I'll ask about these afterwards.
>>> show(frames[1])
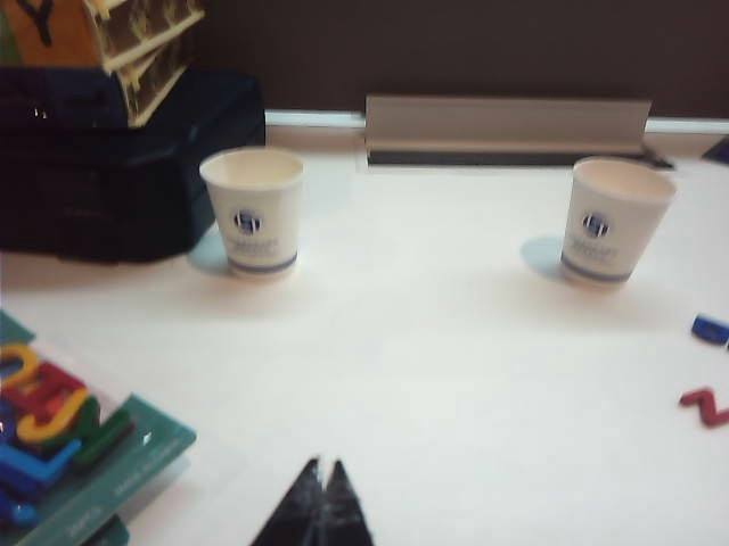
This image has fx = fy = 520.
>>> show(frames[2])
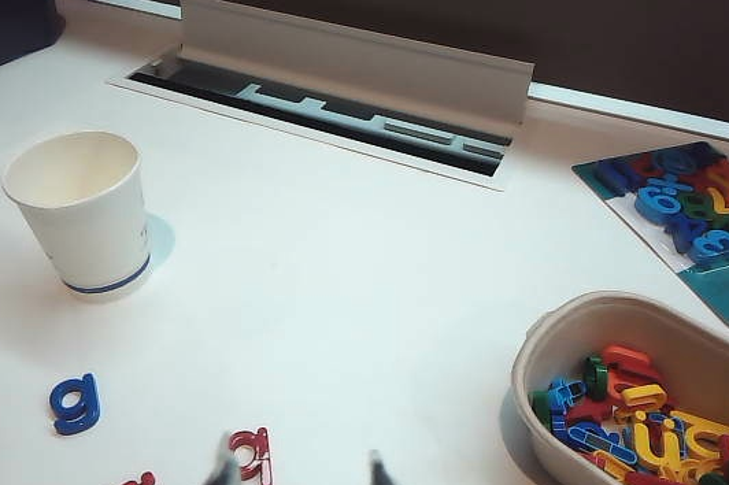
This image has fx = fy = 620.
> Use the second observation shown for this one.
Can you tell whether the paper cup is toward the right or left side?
Left
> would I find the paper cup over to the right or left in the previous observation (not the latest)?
Right
